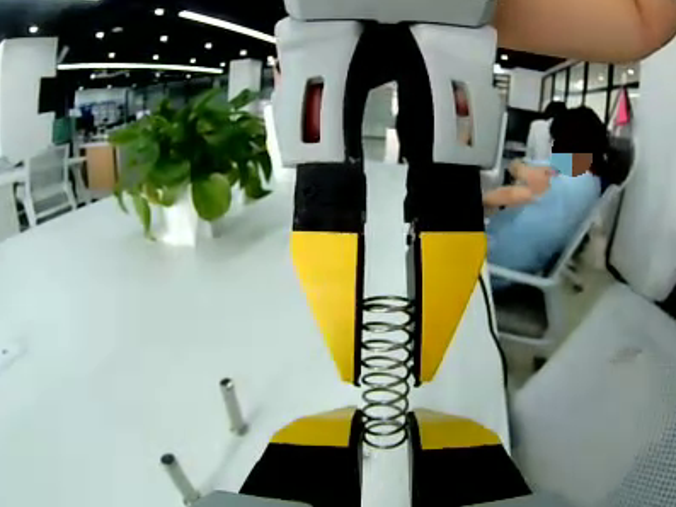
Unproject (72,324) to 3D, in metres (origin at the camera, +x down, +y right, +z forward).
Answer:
(0.096, -0.379, 0.402)

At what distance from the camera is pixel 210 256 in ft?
2.068

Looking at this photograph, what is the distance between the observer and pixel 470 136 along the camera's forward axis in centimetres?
10.8

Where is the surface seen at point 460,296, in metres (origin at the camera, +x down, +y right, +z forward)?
(0.013, 0.036, 0.103)

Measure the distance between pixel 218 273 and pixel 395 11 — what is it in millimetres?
523

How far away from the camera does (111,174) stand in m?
4.010

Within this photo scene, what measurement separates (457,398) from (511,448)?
0.075m

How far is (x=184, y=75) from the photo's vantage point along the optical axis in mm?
5574

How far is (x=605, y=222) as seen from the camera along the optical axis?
2.605 metres

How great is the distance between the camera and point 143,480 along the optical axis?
0.713 feet

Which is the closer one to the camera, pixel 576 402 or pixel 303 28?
pixel 303 28

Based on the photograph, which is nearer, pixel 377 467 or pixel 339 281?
pixel 339 281

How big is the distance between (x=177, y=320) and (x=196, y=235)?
0.272 metres

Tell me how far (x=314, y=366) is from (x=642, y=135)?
2.992 metres

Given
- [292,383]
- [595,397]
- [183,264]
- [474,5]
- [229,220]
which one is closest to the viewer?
[474,5]

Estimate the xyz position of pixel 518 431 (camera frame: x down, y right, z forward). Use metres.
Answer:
(0.168, 0.164, 0.277)

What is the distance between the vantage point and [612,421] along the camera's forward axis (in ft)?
0.603

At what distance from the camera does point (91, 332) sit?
15.40 inches

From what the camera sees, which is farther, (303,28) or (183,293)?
(183,293)

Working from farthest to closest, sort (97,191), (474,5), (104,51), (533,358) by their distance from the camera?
1. (104,51)
2. (97,191)
3. (533,358)
4. (474,5)

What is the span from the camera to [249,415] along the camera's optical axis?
0.984 ft

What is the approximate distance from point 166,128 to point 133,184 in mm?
150

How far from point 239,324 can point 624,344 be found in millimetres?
412
